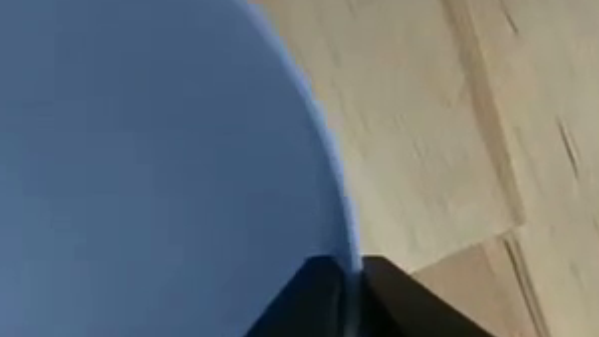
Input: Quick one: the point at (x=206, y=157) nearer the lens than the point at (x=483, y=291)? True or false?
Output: True.
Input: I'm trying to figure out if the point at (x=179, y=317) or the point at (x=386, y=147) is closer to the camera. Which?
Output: Going with the point at (x=179, y=317).
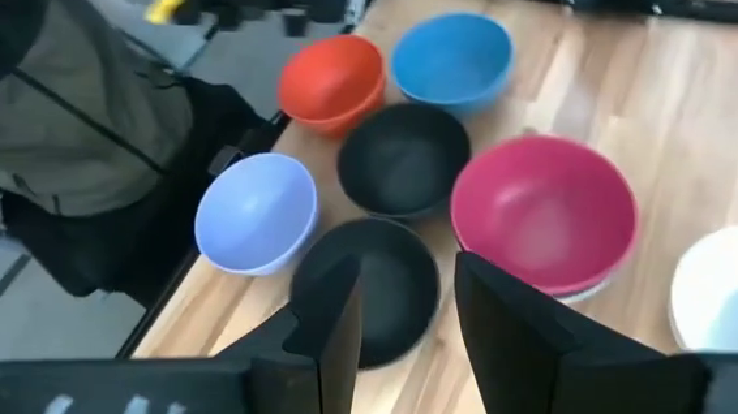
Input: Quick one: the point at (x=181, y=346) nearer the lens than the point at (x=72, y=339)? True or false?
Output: True.
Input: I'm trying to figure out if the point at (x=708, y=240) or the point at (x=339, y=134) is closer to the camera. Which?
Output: Going with the point at (x=708, y=240).
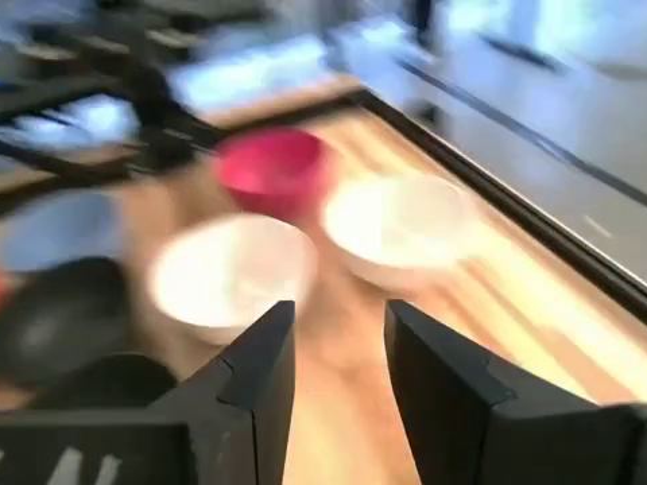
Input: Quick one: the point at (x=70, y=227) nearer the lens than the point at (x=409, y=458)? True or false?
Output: False.
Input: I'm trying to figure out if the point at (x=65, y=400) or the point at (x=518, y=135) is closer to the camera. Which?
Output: Going with the point at (x=65, y=400).
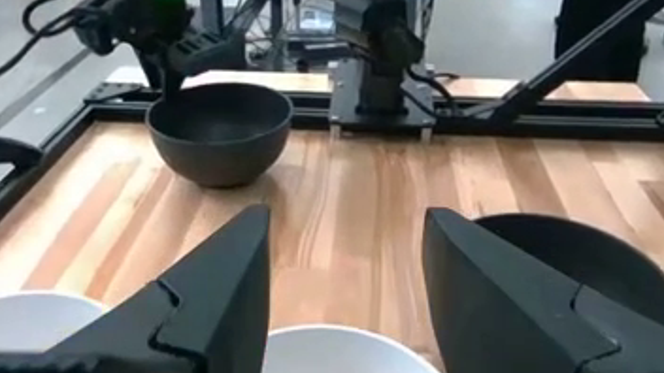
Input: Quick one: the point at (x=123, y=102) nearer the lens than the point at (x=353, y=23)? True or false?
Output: False.
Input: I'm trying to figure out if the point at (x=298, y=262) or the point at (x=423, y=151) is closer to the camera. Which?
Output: Going with the point at (x=298, y=262).
